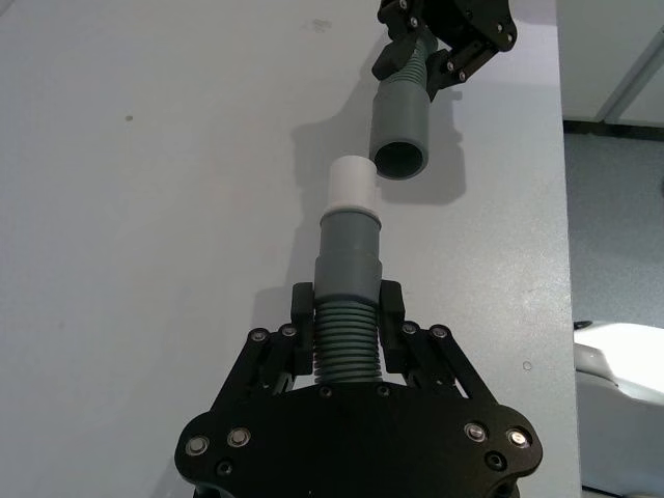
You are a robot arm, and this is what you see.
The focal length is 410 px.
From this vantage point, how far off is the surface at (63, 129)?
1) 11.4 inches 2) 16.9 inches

1) 11.4 inches

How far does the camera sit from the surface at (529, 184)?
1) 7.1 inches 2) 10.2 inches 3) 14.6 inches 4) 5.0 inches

2) 10.2 inches

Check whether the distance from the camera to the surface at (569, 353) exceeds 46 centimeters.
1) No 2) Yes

1) No

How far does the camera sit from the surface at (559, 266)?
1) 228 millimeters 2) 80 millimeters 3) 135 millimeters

1) 228 millimeters

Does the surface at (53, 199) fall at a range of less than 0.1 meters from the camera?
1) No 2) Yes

1) No

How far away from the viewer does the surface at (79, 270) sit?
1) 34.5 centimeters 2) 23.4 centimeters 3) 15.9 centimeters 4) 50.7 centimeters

2) 23.4 centimeters

